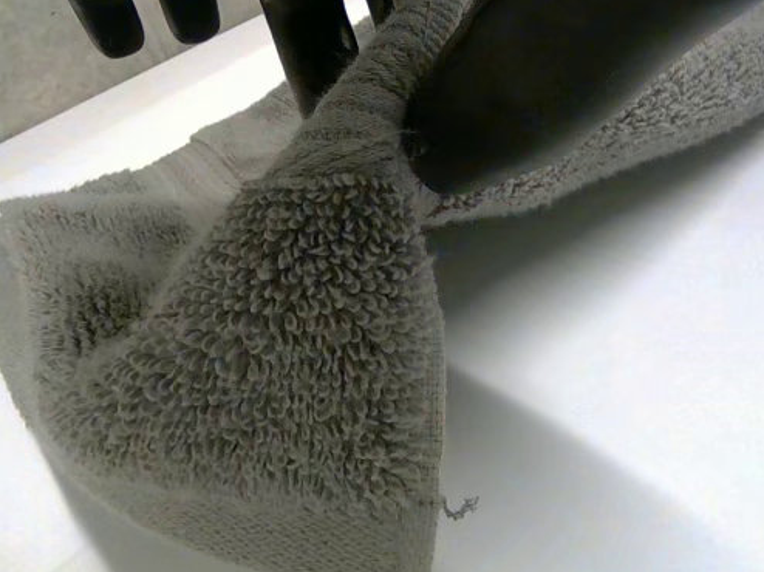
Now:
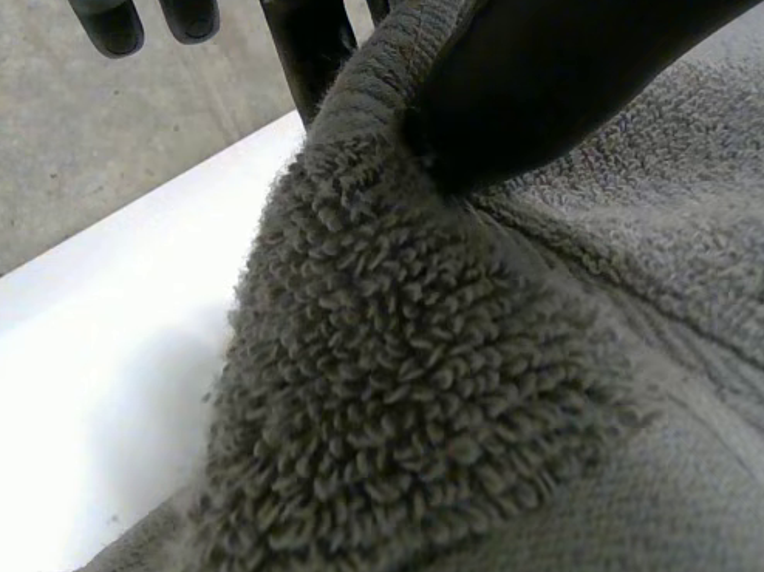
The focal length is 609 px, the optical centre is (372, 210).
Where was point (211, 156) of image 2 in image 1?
[138, 74]
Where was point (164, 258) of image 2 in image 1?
[85, 159]
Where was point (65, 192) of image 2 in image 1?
[8, 98]
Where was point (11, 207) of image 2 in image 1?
out of view
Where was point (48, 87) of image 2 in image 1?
out of view
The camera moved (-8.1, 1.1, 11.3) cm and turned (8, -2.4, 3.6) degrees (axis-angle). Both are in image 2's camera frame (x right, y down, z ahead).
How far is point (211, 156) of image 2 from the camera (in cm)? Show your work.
Same point in image 1: (138, 74)
Lens distortion: small
With the camera's turn undone = (138, 74) rotated by (-8, 2.4, -3.6) degrees = (166, 176)
Disparity in x = 166 − 211 = -45 px
Pixels from centre = 166 − 372 = -206 px
Depth = (focal length × move right − pixels from centre × move ahead) / disparity = (609 × (-8.1) − (-206) × 11.3) / (-45) = (-4932.9 − (-2327.8)) / (-45) = -2605.1 / (-45) = 57.9 cm
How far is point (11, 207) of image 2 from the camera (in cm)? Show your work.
Same point in image 1: out of view, so can't triangulate
Estimated depth ≈ 47.3 cm
